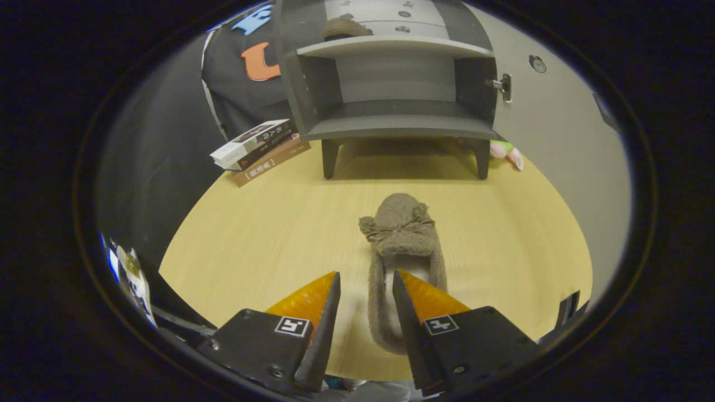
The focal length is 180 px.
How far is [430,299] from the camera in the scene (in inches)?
3.79

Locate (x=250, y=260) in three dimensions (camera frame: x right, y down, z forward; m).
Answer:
(-0.181, 0.097, 0.245)

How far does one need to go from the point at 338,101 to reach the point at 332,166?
241mm

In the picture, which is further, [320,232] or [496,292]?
[320,232]

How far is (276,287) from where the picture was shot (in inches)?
8.13

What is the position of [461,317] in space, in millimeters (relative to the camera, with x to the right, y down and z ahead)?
(49, 63, 65)

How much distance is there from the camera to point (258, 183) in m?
0.431

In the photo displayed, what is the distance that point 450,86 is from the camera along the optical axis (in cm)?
37.8

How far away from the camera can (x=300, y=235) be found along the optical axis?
278 millimetres

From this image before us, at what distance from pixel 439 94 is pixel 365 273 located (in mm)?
568

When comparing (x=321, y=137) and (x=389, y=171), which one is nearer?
(x=321, y=137)

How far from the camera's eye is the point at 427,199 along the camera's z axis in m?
0.306

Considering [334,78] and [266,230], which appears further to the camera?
[334,78]

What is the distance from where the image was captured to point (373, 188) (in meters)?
0.349

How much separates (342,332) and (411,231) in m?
0.150

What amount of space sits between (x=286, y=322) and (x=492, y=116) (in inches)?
16.29

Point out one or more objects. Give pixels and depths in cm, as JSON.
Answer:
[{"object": "wooden table", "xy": [251, 245], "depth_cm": 26.8}, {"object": "grey shoe cabinet", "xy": [391, 84], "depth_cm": 41.0}, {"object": "fuzzy brown slipper", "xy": [401, 229], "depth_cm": 18.1}]

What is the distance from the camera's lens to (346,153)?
0.470m
